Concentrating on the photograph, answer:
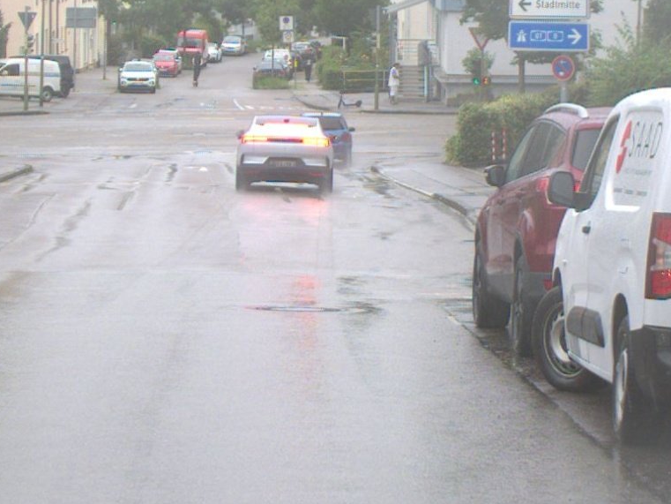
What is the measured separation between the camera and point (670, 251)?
47.8 feet

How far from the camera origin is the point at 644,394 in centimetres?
1519

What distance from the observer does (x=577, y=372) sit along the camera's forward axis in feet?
58.6

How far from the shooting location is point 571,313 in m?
17.8

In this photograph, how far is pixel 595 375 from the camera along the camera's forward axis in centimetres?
1781

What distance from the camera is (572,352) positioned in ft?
58.6

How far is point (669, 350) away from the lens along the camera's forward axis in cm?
1447

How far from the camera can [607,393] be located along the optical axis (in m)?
14.5
